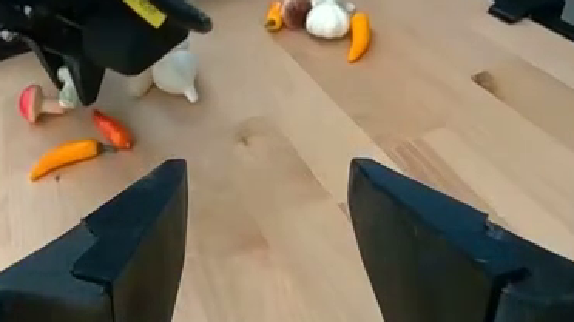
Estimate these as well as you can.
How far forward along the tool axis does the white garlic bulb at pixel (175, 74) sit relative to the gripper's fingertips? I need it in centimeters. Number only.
26.7

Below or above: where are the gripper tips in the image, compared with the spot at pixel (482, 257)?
above

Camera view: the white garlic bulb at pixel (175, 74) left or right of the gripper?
left

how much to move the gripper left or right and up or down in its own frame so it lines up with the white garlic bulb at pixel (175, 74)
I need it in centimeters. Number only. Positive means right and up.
(-5.1, -5.5)

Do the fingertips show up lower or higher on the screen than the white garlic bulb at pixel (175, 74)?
lower

